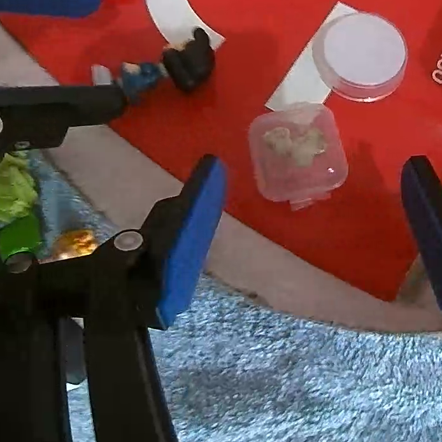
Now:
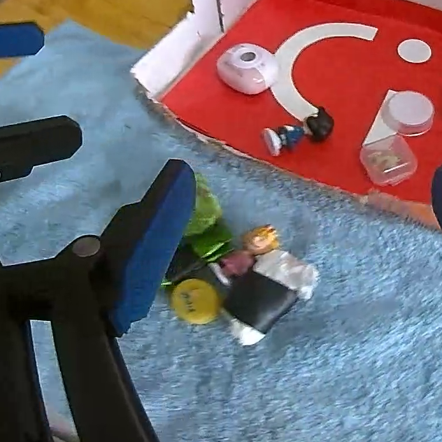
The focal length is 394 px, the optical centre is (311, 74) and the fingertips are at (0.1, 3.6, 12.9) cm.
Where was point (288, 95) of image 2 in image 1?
out of view
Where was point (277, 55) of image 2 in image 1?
out of view
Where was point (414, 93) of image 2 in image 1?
[380, 19]
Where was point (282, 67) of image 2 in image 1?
out of view
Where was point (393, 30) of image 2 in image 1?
out of view
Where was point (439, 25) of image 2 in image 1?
out of view
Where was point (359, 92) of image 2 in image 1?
[284, 3]
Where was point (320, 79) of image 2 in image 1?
out of view
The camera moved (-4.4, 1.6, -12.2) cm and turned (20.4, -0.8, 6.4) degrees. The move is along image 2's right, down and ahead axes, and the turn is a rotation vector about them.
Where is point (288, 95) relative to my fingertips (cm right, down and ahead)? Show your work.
In image 1: out of view, so can't triangulate
Depth by eye ≈ 30.6 cm
Right of the camera = (x - centre x) × depth / focal length = (288 - 311) × 30.6 / 394 = -1.8 cm
Down from the camera = (y - centre y) × depth / focal length = (95 - 74) × 30.6 / 394 = 1.6 cm
Offset = (right, down, depth) - fingertips = (-1.8, 1.6, 30.6) - (0.1, 3.6, 12.9) = (-1.9, -2.0, 17.7) cm
Between the fingers? no
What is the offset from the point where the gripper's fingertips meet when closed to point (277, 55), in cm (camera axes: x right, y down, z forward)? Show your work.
In image 1: out of view, so can't triangulate
Depth by eye ≈ 33.4 cm
Right of the camera = (x - centre x) × depth / focal length = (277 - 311) × 33.4 / 394 = -2.9 cm
Down from the camera = (y - centre y) × depth / focal length = (55 - 74) × 33.4 / 394 = -1.6 cm
Offset = (right, down, depth) - fingertips = (-2.9, -1.6, 33.4) - (0.1, 3.6, 12.9) = (-3.0, -5.2, 20.5) cm
Between the fingers? no
